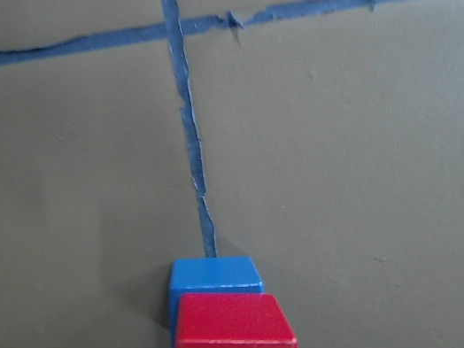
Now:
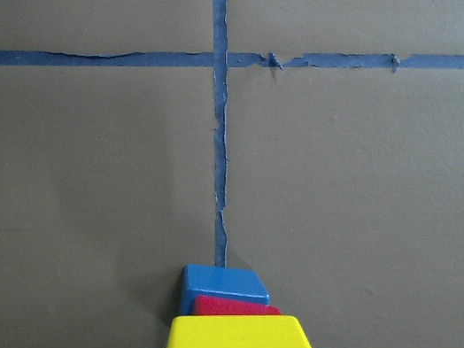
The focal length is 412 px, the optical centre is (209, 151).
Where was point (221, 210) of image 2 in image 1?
[203, 196]
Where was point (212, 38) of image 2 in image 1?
[161, 6]
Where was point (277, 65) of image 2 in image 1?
[238, 25]
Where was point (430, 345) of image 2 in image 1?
[456, 306]
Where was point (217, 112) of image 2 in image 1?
[180, 89]
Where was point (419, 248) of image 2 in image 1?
[428, 203]
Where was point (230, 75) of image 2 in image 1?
[188, 45]
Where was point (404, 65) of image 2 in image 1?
[383, 0]
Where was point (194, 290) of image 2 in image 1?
[177, 289]
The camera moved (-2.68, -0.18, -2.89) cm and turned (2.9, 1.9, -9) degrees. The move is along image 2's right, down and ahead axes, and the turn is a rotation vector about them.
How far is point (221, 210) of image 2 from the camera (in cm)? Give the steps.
In image 1: (203, 196)
Lens distortion: small
Corrected for the turn = (203, 196) rotated by (-2.9, -1.9, 9) degrees = (181, 215)
Disparity in x = 181 - 221 = -40 px
Pixels from centre = 181 - 209 = -28 px
Depth = (focal length * move right - pixels from centre * move ahead) / disparity = (412 * (-2.68) - (-28) * (-2.89)) / (-40) = (-1104.16 - 80.92) / (-40) = -1185.08 / (-40) = 29.6 cm
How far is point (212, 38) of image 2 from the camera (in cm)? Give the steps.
In image 1: (161, 6)
Lens distortion: small
Corrected for the turn = (161, 6) rotated by (-2.9, -1.9, 9) degrees = (169, 22)
Disparity in x = 169 - 212 = -43 px
Pixels from centre = 169 - 209 = -40 px
Depth = (focal length * move right - pixels from centre * move ahead) / disparity = (412 * (-2.68) - (-40) * (-2.89)) / (-43) = (-1104.16 - 115.6) / (-43) = -1219.76 / (-43) = 28.4 cm
